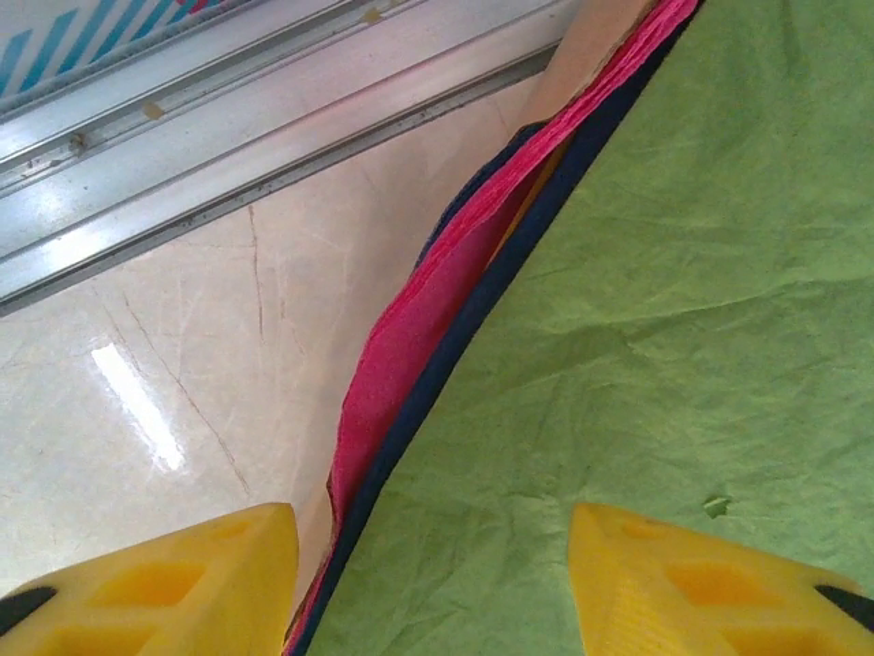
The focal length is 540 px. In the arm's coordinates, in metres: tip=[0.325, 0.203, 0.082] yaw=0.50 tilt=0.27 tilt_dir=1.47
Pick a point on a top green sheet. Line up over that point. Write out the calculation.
Top green sheet: pixel (675, 356)
Spot straight below the gripper: (407, 439)
Error right in the image ~ 0.076 m
Error up in the image ~ 0.013 m
Image right, in the arm's axes = (cos(yaw), sin(yaw)) = (cos(0.50), sin(0.50)) = (0.878, 0.479)
Image up, in the arm's axes = (-sin(yaw), cos(yaw)) = (-0.479, 0.878)
Move = error right * image right + error up * image up = 0.076 * (0.878, 0.479) + 0.013 * (-0.479, 0.878) = (0.061, 0.048) m
New position = tip + move = (0.325, 0.203) + (0.061, 0.048) = (0.386, 0.251) m
Distance to move = sqrt(0.061**2 + 0.048**2) = 0.078 m
Lined up before moving (within 0.02 m)? 0.078 >= 0.02, so no
